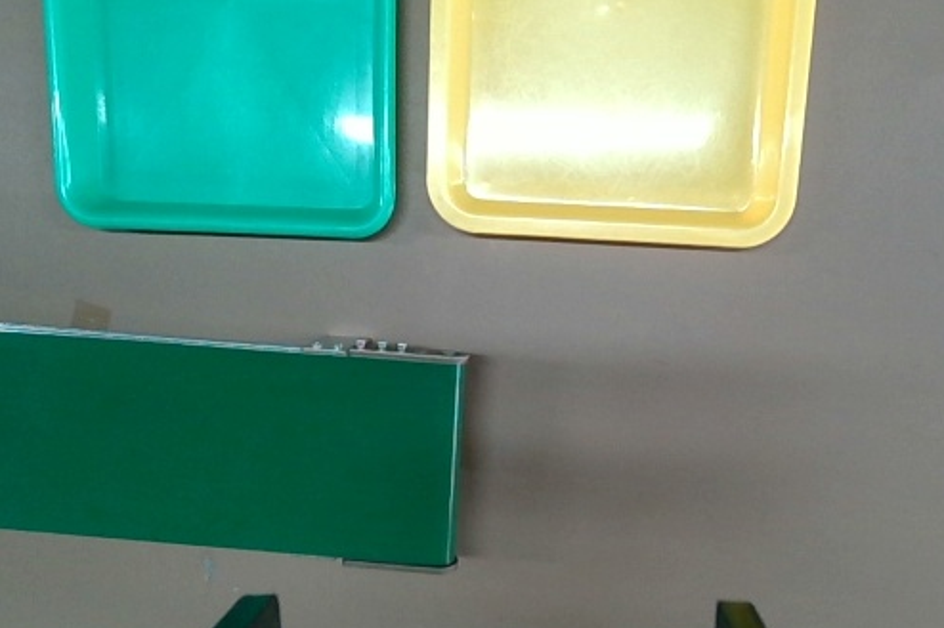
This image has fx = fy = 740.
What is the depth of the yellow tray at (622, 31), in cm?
51.8
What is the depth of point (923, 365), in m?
0.563
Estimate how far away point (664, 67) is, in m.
0.538
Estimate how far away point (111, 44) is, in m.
0.548
